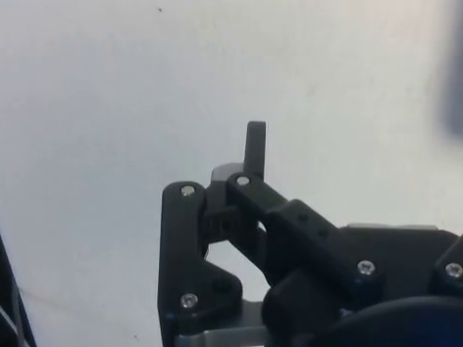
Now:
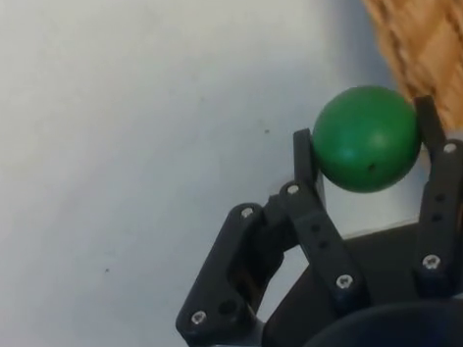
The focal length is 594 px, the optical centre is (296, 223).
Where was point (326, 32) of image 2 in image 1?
out of view
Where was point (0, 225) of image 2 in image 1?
out of view
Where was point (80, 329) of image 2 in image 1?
[104, 69]
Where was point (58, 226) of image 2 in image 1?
out of view
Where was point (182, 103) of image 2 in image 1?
out of view
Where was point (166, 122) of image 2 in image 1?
out of view
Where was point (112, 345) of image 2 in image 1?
[127, 97]
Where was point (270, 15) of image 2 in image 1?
out of view
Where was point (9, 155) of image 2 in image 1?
out of view
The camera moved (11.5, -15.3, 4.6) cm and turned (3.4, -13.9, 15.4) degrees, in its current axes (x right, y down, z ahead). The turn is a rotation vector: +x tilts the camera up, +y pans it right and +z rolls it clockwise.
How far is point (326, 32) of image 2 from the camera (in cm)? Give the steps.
In image 1: out of view, so can't triangulate
Estimated depth ≈ 33.5 cm
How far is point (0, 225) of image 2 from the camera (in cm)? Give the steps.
In image 1: out of view, so can't triangulate
Estimated depth ≈ 42.0 cm
